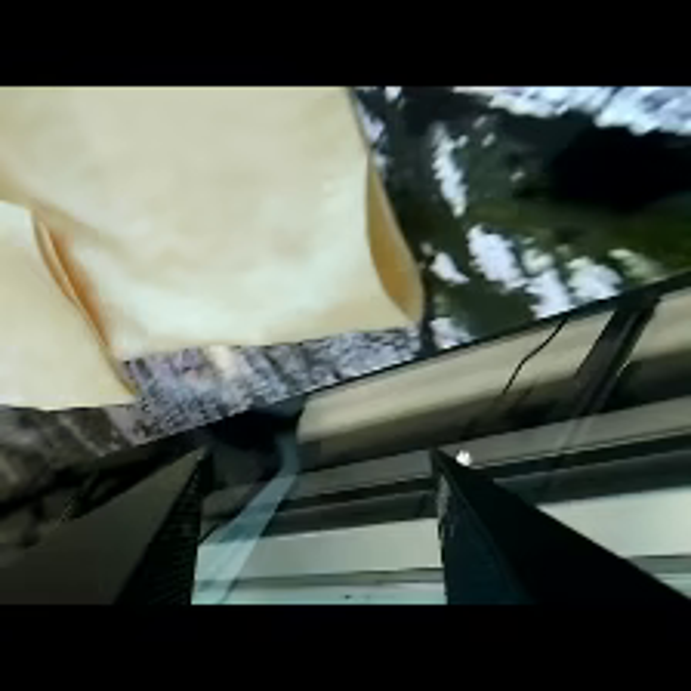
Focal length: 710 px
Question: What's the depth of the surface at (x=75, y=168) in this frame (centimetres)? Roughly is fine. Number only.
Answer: 29

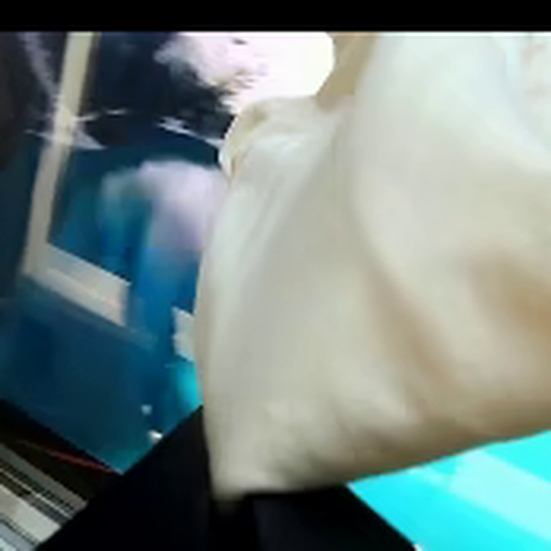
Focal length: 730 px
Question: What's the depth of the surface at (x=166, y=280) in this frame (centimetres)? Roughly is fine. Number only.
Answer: 48

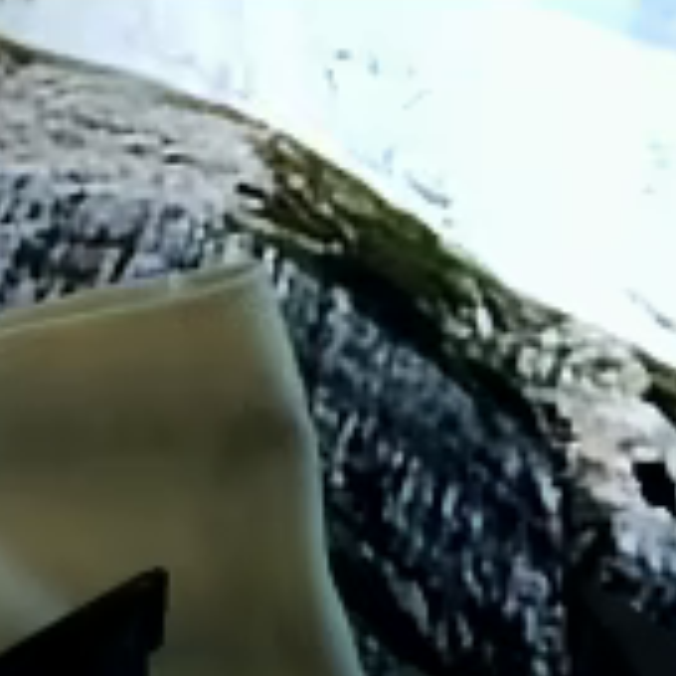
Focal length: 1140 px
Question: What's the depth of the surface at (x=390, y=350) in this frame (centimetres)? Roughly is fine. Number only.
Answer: 16

